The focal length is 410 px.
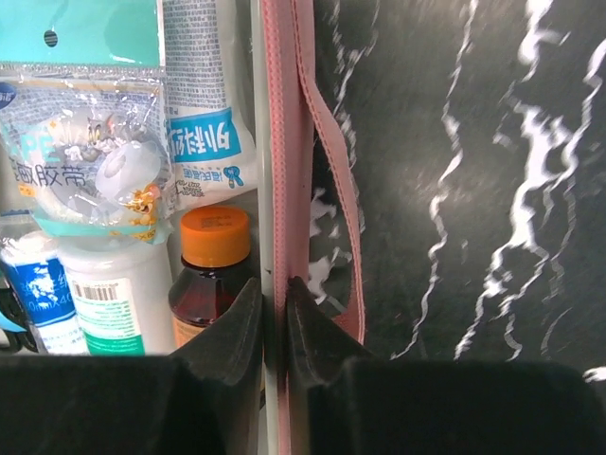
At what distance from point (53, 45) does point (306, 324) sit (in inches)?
5.16

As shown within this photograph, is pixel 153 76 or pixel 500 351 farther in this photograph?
pixel 500 351

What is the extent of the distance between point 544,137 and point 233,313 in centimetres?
14.9

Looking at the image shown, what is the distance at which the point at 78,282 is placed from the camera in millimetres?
164

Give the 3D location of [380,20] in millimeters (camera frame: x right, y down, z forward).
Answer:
(30, -80, 161)

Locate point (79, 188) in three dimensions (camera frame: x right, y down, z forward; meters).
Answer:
(-0.086, -0.015, 0.152)

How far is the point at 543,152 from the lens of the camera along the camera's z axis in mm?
177

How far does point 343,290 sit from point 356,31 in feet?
0.398

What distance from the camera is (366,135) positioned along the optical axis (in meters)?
0.180

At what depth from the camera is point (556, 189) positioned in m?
0.183

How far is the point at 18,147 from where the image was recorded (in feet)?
0.486

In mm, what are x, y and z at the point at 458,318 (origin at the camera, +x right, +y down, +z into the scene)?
(80, 47, 216)

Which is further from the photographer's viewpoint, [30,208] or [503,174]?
[503,174]

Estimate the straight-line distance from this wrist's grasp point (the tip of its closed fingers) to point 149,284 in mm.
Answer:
56

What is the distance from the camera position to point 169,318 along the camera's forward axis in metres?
0.186

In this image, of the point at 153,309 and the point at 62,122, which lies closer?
the point at 62,122

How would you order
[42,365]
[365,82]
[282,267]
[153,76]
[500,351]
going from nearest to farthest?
[42,365] < [282,267] < [153,76] < [365,82] < [500,351]

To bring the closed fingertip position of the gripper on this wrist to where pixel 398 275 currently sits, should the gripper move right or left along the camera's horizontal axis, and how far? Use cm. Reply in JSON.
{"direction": "right", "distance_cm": 6.4}

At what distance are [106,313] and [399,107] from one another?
0.496ft

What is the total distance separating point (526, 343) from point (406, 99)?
5.64 inches

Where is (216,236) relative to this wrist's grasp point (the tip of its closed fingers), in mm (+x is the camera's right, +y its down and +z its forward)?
(-17, -16, 9)

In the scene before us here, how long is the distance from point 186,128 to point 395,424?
0.143 metres

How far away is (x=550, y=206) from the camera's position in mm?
187

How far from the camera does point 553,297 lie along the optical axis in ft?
0.676

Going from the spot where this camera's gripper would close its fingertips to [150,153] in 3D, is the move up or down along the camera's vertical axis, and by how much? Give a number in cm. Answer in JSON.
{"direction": "up", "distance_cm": 4.7}

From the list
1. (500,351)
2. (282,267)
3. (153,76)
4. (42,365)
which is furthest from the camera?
(500,351)

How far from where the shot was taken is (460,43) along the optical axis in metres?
0.162
